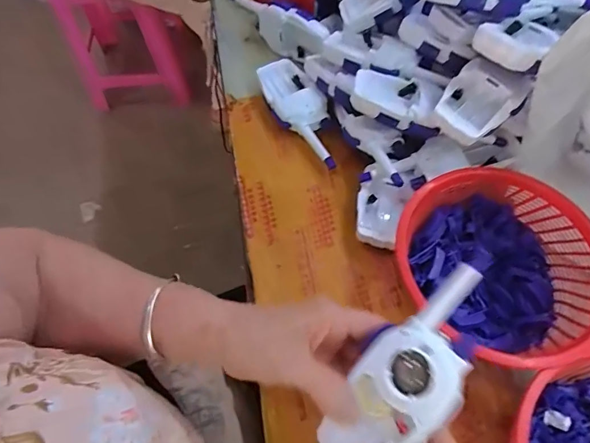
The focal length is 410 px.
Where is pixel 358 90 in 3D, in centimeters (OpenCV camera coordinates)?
(6.6, -13.7, 42.2)

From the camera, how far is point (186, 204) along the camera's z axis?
4.588ft

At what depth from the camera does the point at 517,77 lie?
1.257 ft

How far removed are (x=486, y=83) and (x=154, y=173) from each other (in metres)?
1.24

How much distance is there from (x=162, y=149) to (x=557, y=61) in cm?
124.0

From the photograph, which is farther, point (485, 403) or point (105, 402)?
point (485, 403)

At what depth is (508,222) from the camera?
40.0cm

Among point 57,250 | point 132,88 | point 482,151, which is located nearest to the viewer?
point 57,250

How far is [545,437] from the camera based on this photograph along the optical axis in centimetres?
32.7

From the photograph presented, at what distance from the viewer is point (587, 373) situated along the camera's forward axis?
34.0cm

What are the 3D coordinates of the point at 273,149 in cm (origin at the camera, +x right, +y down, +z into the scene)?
(-2.7, -8.8, 50.0)

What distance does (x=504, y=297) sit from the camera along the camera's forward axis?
386 mm

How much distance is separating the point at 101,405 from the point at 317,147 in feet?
1.16

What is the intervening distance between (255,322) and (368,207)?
21.8cm

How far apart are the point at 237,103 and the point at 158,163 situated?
3.165 feet

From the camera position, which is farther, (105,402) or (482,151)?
(482,151)

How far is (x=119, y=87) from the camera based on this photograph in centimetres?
130.6

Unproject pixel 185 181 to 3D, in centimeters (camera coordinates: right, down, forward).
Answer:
(-36.6, -13.4, 137.7)

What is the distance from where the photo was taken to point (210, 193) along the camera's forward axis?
4.507 feet

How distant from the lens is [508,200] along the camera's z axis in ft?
1.33

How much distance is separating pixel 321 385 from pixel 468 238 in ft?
0.75

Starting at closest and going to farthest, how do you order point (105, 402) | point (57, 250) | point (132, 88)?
point (105, 402), point (57, 250), point (132, 88)

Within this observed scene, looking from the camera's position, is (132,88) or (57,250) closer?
(57,250)
